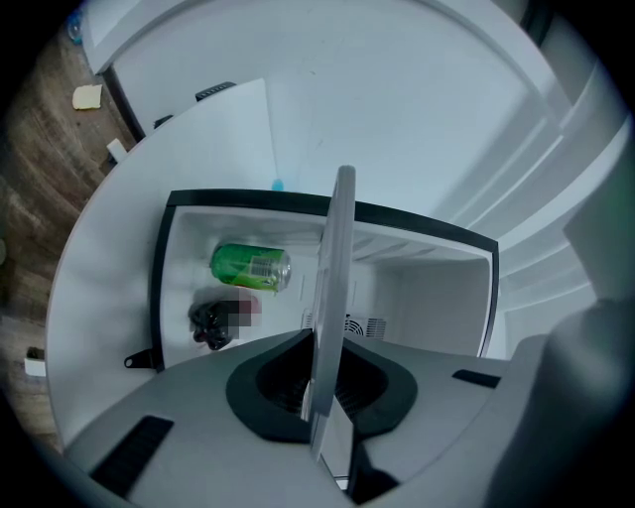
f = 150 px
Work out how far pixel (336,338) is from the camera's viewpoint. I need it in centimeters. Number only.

6.6

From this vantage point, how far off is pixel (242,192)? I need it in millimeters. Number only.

132

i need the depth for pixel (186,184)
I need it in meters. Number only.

0.169

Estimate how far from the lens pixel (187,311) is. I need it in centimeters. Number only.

15.2

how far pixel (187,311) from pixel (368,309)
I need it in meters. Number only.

0.342

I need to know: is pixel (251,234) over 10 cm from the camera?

yep

